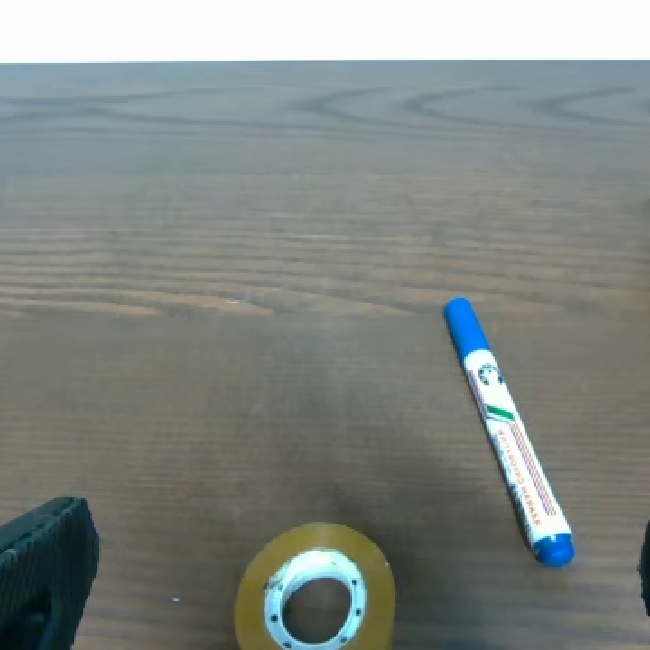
Is it wrong to say the marker at (x=537, y=508) isn't to the left of the tape roll at (x=316, y=551)? Return JSON. -> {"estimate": "no"}
Is the marker at (x=537, y=508) closer to the left or right edge of the photo? Return JSON. -> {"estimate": "right"}
